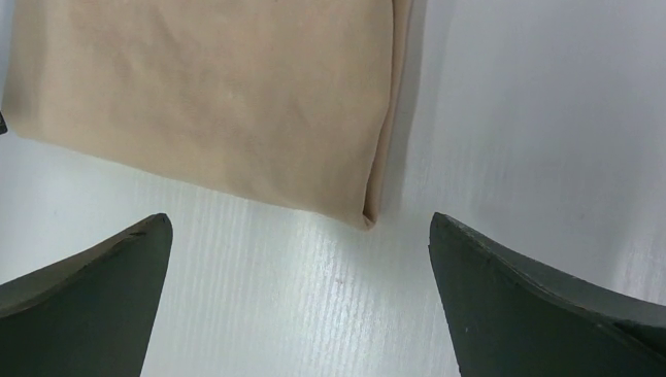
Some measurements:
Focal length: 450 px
In terms of distance to the camera, which is greater: the point at <451, 138> or the point at <161, 219>?
Answer:
point at <451, 138>
In terms of distance to the camera, which is greater: the point at <211, 18> or the point at <392, 195>?
Answer:
point at <211, 18>
How far is the point at <303, 54> from where the picture was taken in inches? Round it. Number only.
Answer:
8
What's the depth of the point at <312, 347> in this frame in inches? Round it. Number only.
Answer:
8
Would the point at <229, 228> be more than 3.6 inches from the camera in this shot?
Answer:
Yes.
I'd like to know the distance between the point at <303, 54> and the point at <392, 195>. Use inches. Round it. Number only.
Answer:
3
